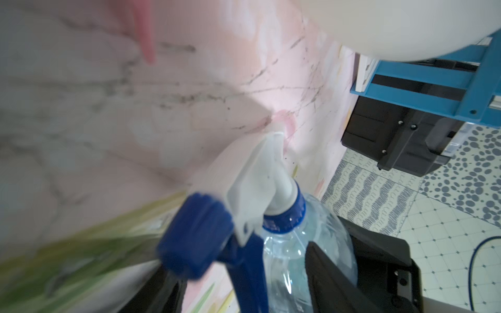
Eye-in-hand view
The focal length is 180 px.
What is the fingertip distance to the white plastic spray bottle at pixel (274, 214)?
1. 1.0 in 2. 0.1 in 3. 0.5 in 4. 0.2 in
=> 1
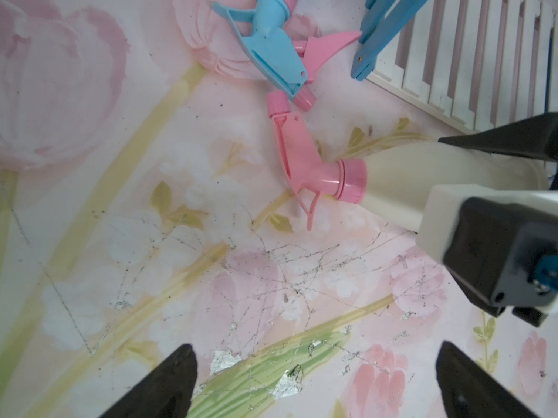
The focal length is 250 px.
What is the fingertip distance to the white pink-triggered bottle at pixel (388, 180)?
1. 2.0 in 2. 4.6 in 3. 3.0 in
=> 2
